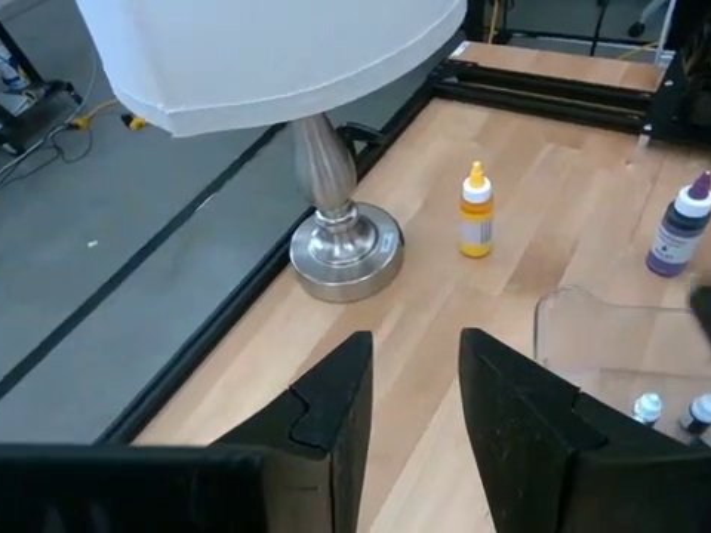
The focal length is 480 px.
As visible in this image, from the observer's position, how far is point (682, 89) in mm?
605

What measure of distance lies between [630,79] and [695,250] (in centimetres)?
32.7

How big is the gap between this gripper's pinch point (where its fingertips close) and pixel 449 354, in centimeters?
36.3

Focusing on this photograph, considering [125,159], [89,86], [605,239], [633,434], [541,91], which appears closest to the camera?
[633,434]

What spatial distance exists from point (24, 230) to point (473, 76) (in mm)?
2163

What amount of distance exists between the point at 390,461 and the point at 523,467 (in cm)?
35.0

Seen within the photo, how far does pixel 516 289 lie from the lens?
19.47 inches

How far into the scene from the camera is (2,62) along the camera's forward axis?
276.9 centimetres

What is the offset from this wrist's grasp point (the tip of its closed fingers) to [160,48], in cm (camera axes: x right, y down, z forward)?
(-10.8, -12.9, 13.0)

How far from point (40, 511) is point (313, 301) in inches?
19.53

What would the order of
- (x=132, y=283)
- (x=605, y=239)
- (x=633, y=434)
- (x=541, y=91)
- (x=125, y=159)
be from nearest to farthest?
(x=633, y=434) < (x=605, y=239) < (x=541, y=91) < (x=132, y=283) < (x=125, y=159)

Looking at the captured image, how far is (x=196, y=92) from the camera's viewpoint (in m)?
0.252

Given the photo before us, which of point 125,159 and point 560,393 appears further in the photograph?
point 125,159

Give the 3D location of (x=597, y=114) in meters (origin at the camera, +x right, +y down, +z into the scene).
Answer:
(0.326, -0.204, 0.639)

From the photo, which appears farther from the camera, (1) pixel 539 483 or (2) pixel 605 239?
(2) pixel 605 239

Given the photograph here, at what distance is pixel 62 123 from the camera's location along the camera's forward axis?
2.704 metres

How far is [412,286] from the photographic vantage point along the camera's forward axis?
0.522 meters

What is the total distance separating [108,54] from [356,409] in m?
0.275

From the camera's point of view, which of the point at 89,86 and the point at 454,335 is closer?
the point at 454,335

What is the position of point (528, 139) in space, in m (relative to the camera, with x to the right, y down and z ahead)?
(0.235, -0.172, 0.651)

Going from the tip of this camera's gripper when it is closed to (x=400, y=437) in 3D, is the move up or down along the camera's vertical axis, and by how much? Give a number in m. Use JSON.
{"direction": "down", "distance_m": 0.127}

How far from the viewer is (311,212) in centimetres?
58.3

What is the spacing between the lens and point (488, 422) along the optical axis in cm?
8.7

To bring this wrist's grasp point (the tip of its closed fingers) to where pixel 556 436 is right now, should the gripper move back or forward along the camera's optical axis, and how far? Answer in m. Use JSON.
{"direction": "back", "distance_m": 0.046}

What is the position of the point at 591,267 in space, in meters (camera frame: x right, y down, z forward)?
(0.247, 0.001, 0.496)

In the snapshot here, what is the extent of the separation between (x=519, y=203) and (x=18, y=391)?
1.694m

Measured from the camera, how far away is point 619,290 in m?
0.471
